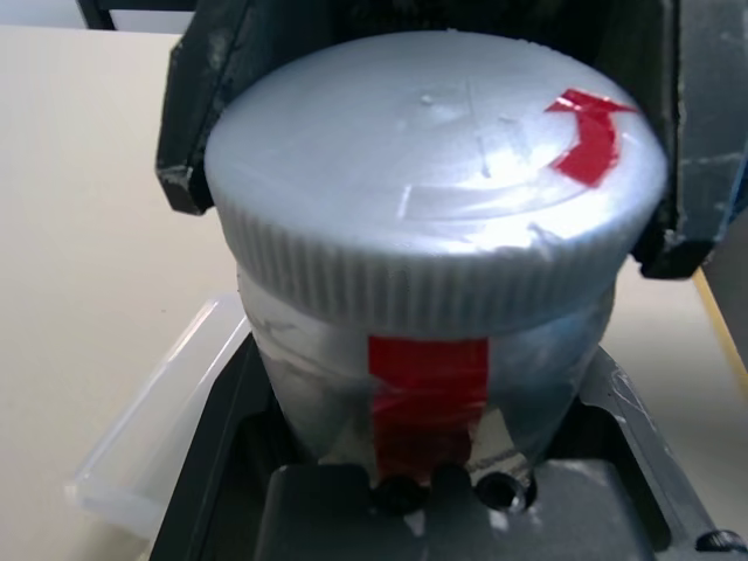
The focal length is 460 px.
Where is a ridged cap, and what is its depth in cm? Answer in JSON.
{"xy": [450, 184], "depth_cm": 5.2}
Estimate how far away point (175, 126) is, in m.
0.07
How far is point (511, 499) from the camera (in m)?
0.06
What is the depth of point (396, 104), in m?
0.06
